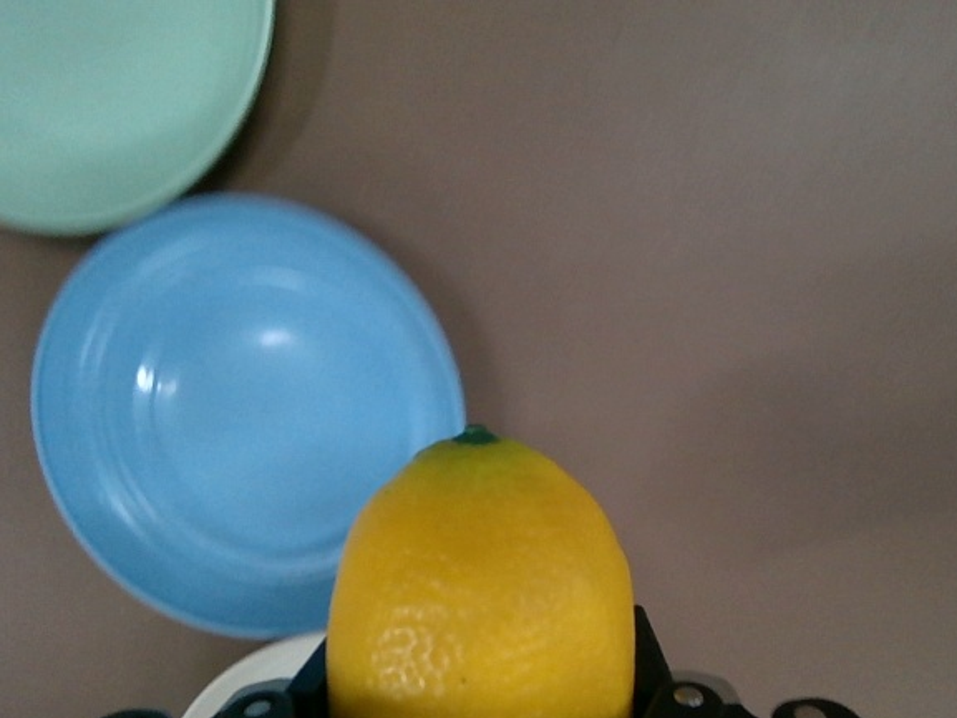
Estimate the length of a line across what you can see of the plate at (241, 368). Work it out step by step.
Real span ≈ 18.8 cm
Opposite edges: (111, 574), (350, 230)
Span in the image = √((350 − 111)² + (574 − 230)²) = 419 px
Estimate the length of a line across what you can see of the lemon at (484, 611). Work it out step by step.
Real span ≈ 5.6 cm
Opposite edges: (330, 611), (632, 611)
Span in the image = 632 − 330 = 302 px
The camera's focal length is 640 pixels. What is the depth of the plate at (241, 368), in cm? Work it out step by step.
Distance = focal length × real span / span in the image = 640 × 18.8 / 419 = 28.7 cm
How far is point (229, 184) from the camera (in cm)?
28.8
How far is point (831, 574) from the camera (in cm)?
29.9
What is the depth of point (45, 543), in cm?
31.6
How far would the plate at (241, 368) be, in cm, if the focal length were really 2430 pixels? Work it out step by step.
Distance = focal length × real span / span in the image = 2430 × 18.8 / 419 = 109.0 cm
